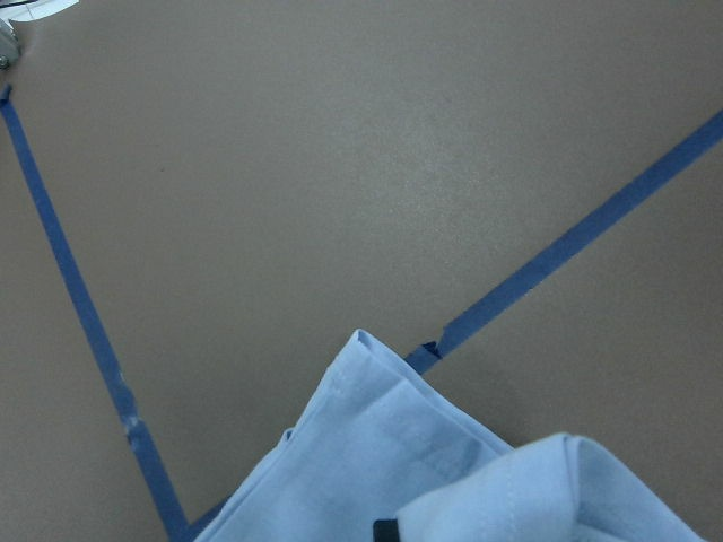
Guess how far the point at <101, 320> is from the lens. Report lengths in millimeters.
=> 272 millimeters
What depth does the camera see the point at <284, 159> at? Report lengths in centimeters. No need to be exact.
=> 28 centimeters
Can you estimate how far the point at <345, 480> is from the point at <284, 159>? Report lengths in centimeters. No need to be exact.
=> 17 centimeters
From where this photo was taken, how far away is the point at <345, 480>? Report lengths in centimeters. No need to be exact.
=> 20 centimeters
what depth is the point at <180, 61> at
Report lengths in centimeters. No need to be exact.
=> 35 centimeters
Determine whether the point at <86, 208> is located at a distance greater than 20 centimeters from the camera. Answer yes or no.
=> Yes
